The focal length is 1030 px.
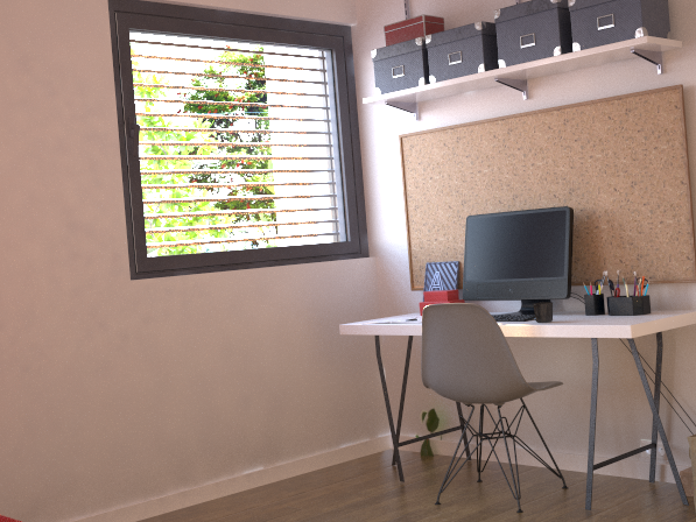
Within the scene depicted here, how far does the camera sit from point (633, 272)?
4.53m

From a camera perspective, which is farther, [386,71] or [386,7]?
[386,7]

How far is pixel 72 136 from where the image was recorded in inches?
175

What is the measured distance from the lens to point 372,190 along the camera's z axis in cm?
569

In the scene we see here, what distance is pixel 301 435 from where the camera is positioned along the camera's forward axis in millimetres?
5275

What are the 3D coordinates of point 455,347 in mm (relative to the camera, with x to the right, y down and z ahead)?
(447, 361, 4310)

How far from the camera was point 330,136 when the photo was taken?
561cm

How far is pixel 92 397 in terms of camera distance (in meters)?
4.45

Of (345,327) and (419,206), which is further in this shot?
(419,206)

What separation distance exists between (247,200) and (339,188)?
2.13 feet

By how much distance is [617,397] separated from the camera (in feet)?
15.4

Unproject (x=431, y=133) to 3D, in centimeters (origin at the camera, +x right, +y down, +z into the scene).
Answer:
(43, -66, 529)

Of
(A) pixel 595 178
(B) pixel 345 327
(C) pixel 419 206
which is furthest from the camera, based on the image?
(C) pixel 419 206

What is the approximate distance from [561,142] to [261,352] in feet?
5.79

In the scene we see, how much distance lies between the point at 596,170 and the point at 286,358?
1787mm

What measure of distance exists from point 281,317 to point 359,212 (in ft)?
2.76

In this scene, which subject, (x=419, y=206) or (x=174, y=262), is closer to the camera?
(x=174, y=262)

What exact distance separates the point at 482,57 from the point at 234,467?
2.26 m

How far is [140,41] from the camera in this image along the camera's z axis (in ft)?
15.7

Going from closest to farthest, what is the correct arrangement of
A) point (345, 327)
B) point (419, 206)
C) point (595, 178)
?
1. point (595, 178)
2. point (345, 327)
3. point (419, 206)

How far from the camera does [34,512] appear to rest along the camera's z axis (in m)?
4.25

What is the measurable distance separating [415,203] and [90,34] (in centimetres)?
187

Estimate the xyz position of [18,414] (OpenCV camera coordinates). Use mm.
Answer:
(-1348, 626, 4215)
